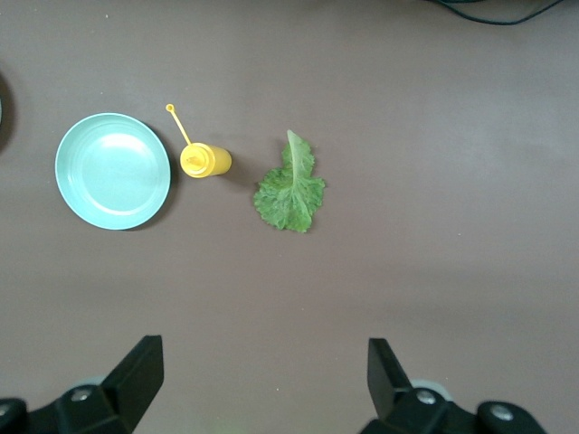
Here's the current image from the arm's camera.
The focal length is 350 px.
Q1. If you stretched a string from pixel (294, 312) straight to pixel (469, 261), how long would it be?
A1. 33.3 cm

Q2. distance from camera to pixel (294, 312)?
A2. 65.2 cm

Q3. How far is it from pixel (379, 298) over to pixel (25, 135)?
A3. 69.8 cm

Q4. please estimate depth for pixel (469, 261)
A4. 63.6 cm

